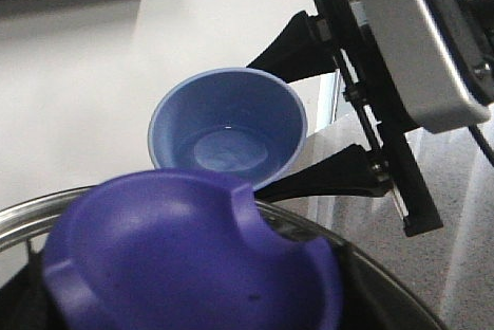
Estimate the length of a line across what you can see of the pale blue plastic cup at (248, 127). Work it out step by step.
Physical span ≈ 8.5 cm
Edges: (156, 107), (304, 139)
Apparent span = √((304 - 156)² + (139 - 107)²) = 151 px
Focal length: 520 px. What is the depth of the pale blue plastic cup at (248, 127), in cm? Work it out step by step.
Distance = focal length · physical span / apparent span = 520 · 8.5 / 151 = 29.3 cm
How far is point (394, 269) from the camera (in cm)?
56.3
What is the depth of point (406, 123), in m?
0.27
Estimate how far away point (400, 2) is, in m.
0.21
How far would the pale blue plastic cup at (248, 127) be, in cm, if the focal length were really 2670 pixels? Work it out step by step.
Distance = focal length · physical span / apparent span = 2670 · 8.5 / 151 = 150.3 cm
